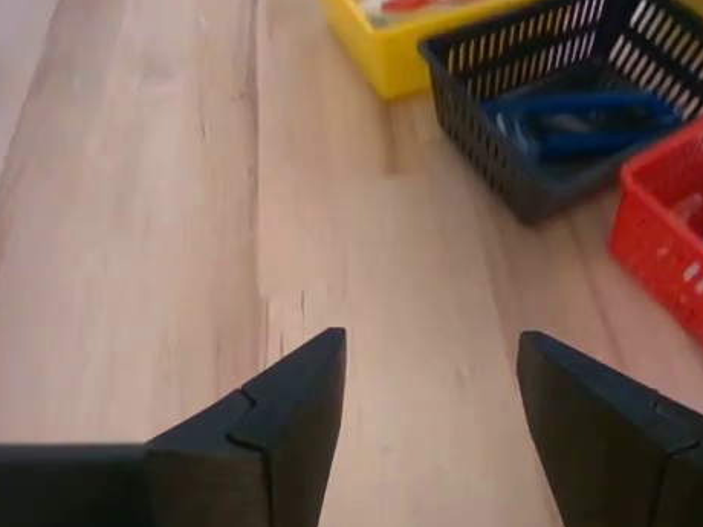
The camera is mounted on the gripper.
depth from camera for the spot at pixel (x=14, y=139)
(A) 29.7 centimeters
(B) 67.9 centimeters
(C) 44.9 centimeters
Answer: A
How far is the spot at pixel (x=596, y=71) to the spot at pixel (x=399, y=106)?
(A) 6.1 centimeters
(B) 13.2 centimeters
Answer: B
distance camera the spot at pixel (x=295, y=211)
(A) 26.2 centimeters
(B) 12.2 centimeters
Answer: A
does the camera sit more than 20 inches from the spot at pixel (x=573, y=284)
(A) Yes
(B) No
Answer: B
